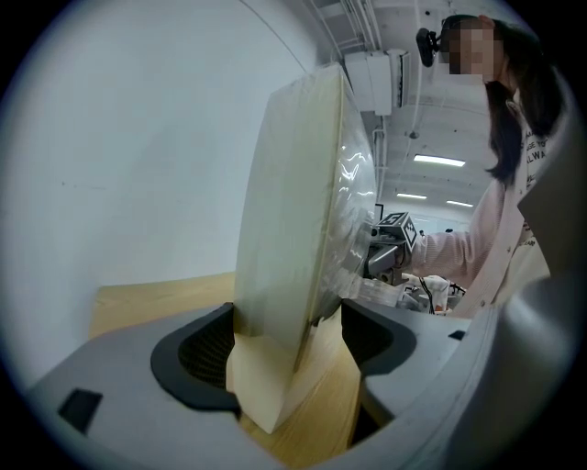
Which of the surface at (216, 207) and the surface at (169, 184) is the camera farther from? Answer: surface at (216, 207)
Which is the closer of the two, the surface at (411, 196) or the surface at (213, 227)? Answer: surface at (213, 227)
How far back from the lens is the surface at (402, 168), in centimeters? Answer: 352.7
i need the depth for the surface at (193, 122)
Use centimeters. Answer: 30.7
What is the distance between the camera and the surface at (404, 126), in centimeters? Answer: 221.3
